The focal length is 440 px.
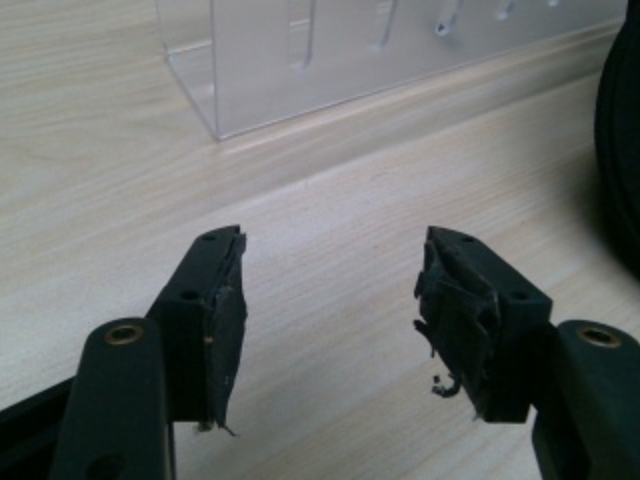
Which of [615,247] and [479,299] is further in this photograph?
[615,247]

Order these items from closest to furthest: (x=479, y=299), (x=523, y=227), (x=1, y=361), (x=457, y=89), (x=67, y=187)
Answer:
1. (x=479, y=299)
2. (x=1, y=361)
3. (x=67, y=187)
4. (x=523, y=227)
5. (x=457, y=89)

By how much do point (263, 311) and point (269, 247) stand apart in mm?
27

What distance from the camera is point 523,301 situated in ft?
0.24

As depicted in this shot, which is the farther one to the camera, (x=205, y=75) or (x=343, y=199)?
(x=205, y=75)

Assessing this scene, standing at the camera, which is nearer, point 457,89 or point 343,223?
point 343,223

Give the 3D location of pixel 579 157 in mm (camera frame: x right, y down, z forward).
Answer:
(131, -42, 226)

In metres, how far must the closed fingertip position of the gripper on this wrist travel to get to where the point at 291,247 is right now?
0.06

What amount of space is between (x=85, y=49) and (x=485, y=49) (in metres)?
0.21

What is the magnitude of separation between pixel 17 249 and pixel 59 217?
18mm

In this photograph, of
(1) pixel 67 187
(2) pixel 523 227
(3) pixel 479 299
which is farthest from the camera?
(2) pixel 523 227

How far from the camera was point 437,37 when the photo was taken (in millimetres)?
212

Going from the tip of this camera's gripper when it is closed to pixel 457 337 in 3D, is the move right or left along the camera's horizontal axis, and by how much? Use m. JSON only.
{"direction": "right", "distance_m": 0.024}

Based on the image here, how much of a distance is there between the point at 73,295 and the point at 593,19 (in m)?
0.33

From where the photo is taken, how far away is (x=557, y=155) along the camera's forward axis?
22.4 centimetres

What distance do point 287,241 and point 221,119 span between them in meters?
0.06

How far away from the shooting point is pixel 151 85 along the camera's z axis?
20.8cm

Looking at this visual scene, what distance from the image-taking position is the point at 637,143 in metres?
0.17

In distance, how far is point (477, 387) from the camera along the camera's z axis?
8.2 centimetres

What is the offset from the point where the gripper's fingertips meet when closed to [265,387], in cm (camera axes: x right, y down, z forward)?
(-2.2, 4.1, 2.7)

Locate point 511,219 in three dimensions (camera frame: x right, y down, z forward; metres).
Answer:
(0.085, -0.009, 0.197)

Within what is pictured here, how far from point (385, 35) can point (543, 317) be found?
6.15 inches

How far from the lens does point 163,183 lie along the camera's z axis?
0.18 metres

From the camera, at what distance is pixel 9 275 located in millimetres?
147

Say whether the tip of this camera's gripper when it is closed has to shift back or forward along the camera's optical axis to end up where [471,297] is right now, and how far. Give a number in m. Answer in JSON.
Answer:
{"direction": "back", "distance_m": 0.030}

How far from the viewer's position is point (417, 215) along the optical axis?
7.45 inches

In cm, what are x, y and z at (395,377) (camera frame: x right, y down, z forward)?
(2.5, 4.7, 15.0)
